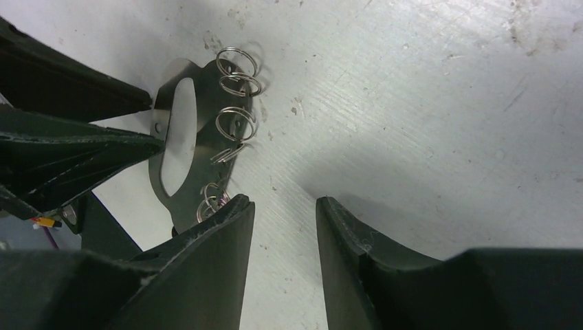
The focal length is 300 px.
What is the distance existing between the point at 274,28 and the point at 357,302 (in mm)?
134

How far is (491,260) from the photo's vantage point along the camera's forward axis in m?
0.033

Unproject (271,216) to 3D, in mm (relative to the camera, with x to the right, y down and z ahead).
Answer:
(-11, 33, 190)

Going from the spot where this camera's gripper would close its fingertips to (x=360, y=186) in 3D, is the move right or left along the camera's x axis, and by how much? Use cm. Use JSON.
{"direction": "right", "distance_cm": 3.9}

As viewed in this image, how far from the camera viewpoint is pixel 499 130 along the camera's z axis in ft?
0.372

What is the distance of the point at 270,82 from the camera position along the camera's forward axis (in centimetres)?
16.3

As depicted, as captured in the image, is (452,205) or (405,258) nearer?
(405,258)

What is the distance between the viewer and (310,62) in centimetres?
14.8

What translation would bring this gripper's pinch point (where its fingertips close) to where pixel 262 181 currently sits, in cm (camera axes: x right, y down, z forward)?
(-1.3, -0.8, 3.6)

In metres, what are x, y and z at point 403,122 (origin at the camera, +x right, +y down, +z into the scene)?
(0.050, -0.019, 0.132)

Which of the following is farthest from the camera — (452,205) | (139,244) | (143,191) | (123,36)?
(139,244)

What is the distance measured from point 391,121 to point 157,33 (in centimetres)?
16.6

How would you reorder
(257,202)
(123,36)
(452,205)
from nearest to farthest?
(452,205) < (257,202) < (123,36)

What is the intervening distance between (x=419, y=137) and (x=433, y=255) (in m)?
0.057

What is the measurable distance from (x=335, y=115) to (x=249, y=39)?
0.065m

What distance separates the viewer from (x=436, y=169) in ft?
0.425

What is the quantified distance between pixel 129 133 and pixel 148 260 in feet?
0.448

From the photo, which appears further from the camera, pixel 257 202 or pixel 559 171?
pixel 257 202

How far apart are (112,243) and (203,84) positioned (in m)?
0.245

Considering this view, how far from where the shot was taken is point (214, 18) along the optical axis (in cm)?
17.2

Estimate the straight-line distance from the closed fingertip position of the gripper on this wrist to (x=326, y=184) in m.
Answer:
0.027

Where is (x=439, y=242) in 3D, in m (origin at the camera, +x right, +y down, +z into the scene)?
(0.070, 0.036, 0.137)

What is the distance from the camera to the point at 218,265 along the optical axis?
90 mm

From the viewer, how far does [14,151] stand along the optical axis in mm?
147

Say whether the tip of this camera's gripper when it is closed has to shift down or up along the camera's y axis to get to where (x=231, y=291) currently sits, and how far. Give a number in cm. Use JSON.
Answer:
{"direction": "down", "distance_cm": 2.9}

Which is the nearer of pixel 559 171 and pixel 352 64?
pixel 559 171

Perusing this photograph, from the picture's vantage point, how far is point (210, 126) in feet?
0.647
